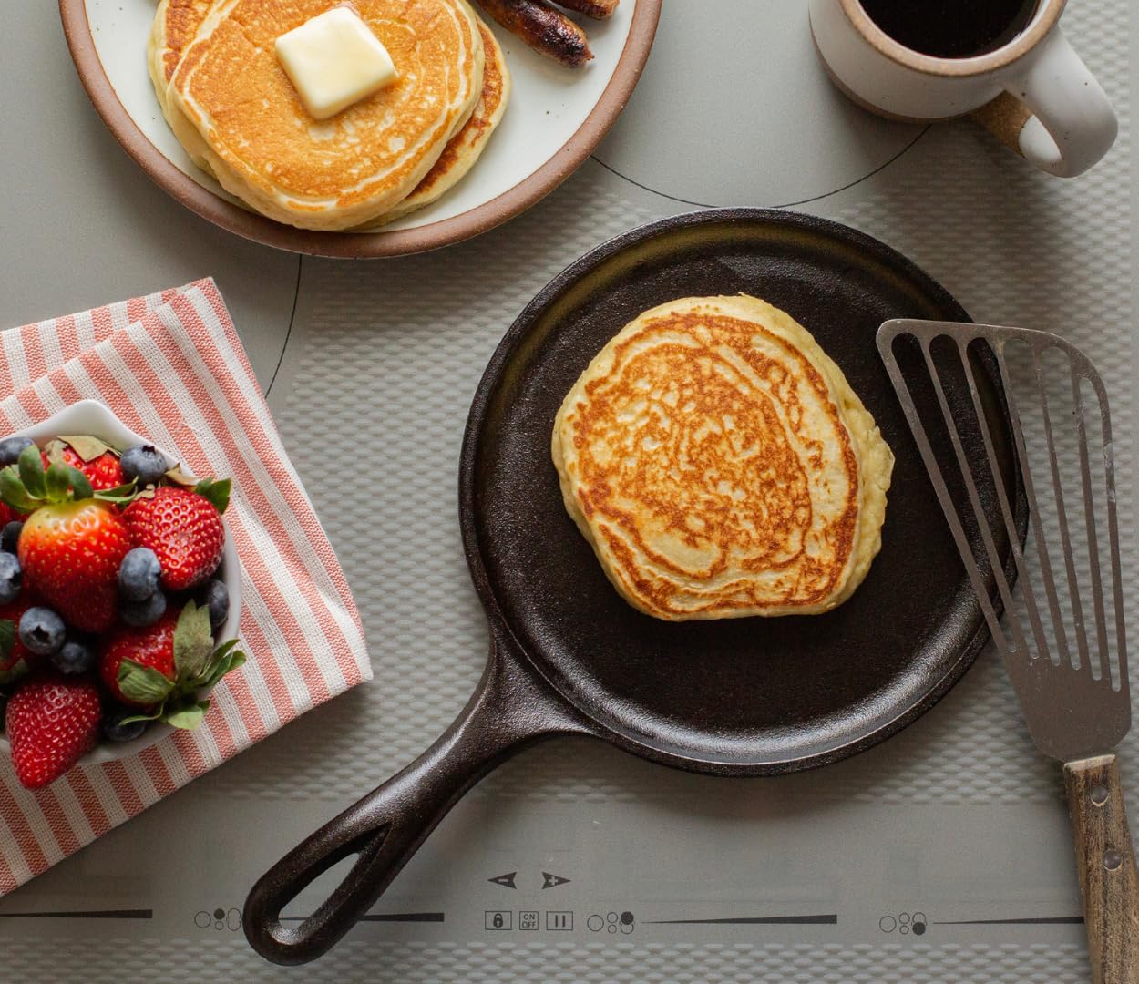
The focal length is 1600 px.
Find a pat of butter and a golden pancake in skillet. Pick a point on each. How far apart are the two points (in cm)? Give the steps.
Pat of butter: pixel (333, 62), depth ≈ 58.3 cm
Golden pancake in skillet: pixel (723, 466), depth ≈ 59.6 cm
Difference across the image ≈ 20.5 cm
Depth difference = 59.6 - 58.3 = 1.3 cm
Distance = sqrt(difference across the image^2 + depth difference^2) = sqrt(20.5^2 + 1.3^2) = 20.5 cm
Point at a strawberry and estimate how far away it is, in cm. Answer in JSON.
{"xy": [167, 665], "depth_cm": 51.4}
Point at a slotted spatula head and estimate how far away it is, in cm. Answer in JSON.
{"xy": [1082, 525], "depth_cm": 62.4}
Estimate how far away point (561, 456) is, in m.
0.598
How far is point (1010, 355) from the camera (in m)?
0.621
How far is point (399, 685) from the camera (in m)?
0.618
